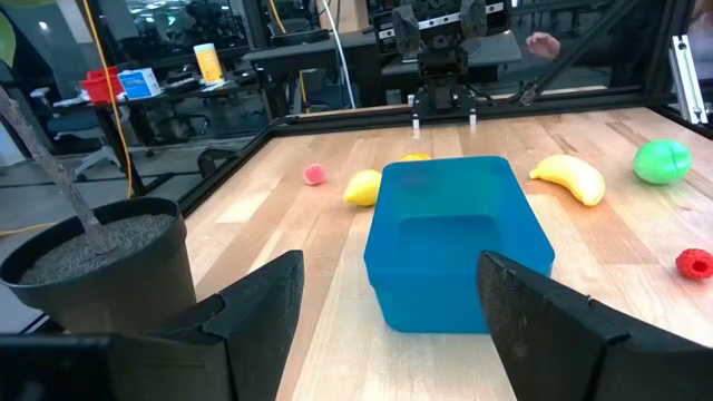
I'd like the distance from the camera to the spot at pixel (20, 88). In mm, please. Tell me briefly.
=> The depth of the spot at pixel (20, 88) is 3529 millimeters.
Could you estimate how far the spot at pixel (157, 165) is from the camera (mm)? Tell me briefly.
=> The spot at pixel (157, 165) appears at a camera distance of 3560 millimeters.
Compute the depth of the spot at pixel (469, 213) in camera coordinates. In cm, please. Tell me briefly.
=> The depth of the spot at pixel (469, 213) is 40.4 centimeters.
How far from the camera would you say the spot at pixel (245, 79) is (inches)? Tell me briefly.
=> The estimated depth of the spot at pixel (245, 79) from the camera is 81.8 inches.
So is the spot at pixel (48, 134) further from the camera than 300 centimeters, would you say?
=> Yes
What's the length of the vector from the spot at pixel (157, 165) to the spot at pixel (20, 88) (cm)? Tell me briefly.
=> Between the spot at pixel (157, 165) and the spot at pixel (20, 88), the distance is 153.9 centimeters.
